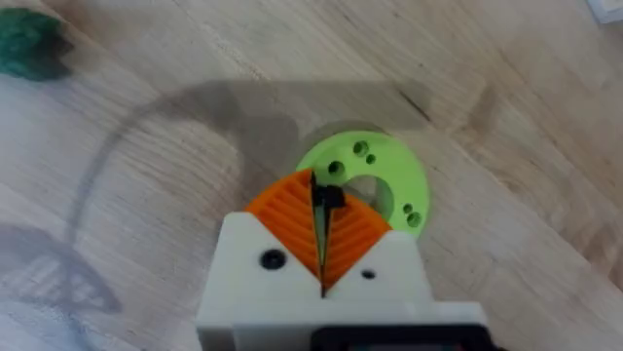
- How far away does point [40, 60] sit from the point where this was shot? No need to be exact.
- 176 mm.
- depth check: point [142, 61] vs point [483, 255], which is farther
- Point [483, 255].
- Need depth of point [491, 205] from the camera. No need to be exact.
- 255 mm.
